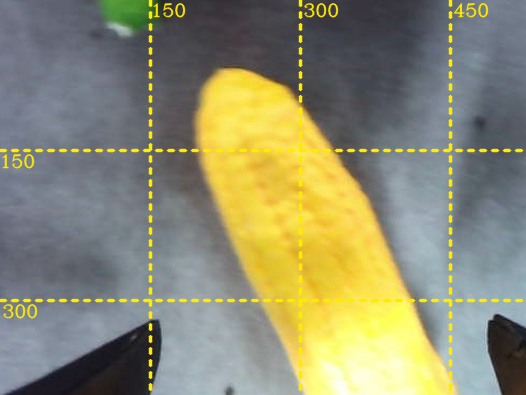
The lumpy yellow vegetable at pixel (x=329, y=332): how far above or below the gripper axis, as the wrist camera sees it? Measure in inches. 0.2 up
